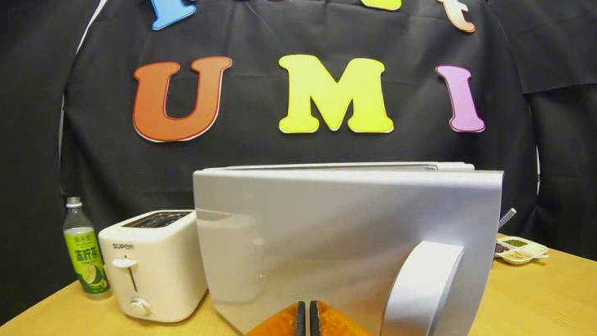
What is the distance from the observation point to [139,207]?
0.645 metres

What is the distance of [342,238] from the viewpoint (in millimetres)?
151

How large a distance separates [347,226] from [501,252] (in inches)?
21.61

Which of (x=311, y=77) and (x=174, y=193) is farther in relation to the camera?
(x=311, y=77)

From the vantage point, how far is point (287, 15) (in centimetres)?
75.4

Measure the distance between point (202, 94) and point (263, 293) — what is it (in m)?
0.660

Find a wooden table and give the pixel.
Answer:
(558, 323)

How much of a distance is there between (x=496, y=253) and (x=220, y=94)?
856 millimetres

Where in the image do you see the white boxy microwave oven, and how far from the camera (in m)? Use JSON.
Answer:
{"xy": [346, 241], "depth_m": 0.150}

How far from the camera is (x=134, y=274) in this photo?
259mm

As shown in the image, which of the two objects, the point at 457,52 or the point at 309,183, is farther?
the point at 457,52

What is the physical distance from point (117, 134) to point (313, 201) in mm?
754

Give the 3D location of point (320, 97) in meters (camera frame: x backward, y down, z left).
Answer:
(-0.738, -0.236, -0.060)

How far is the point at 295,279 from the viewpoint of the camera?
6.98 inches

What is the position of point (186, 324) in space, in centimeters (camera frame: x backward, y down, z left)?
(-27.5, 24.1, 16.3)

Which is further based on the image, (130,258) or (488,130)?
(488,130)

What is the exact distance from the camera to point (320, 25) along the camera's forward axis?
765mm

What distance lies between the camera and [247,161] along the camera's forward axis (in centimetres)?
69.7

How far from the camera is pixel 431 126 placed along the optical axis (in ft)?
2.443
